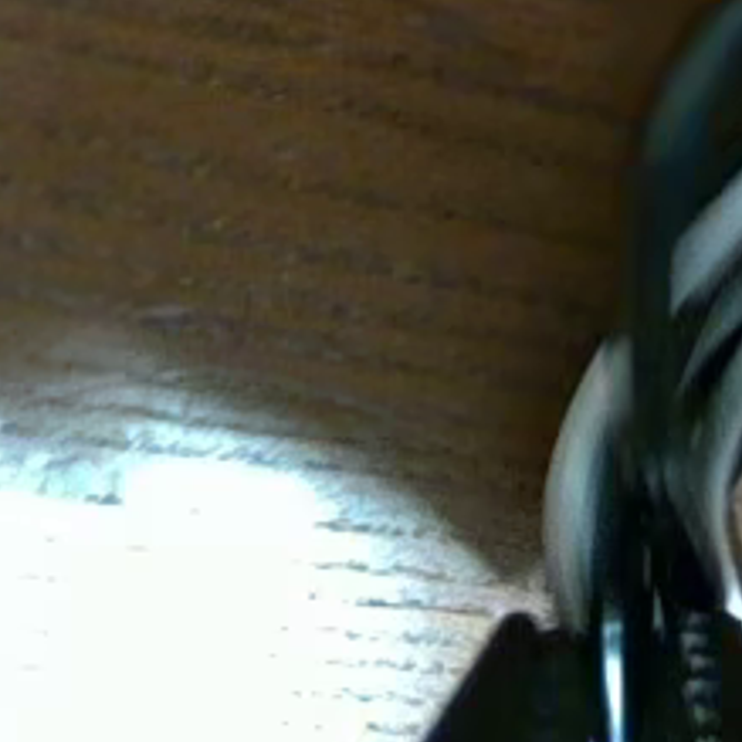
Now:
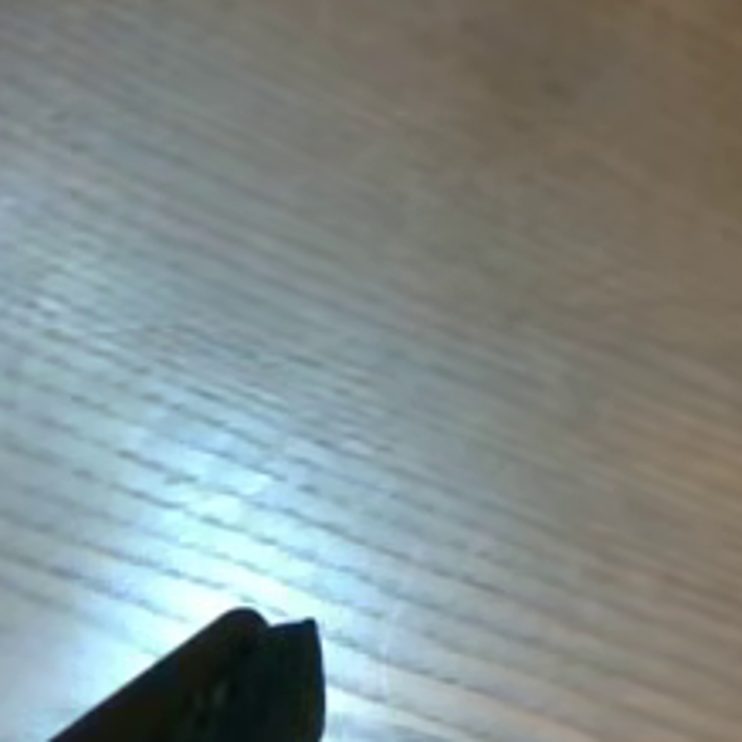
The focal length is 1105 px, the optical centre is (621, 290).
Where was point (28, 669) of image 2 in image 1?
out of view
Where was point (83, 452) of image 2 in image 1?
out of view
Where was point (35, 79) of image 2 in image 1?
out of view
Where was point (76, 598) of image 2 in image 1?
out of view
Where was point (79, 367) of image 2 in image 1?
out of view
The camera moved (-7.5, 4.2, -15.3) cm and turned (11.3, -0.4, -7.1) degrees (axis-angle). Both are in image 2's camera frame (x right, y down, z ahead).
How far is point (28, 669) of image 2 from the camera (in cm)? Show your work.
Same point in image 1: out of view, so can't triangulate
Depth by eye: about 22.8 cm
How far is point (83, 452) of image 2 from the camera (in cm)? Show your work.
Same point in image 1: out of view, so can't triangulate
Depth by eye: about 21.8 cm
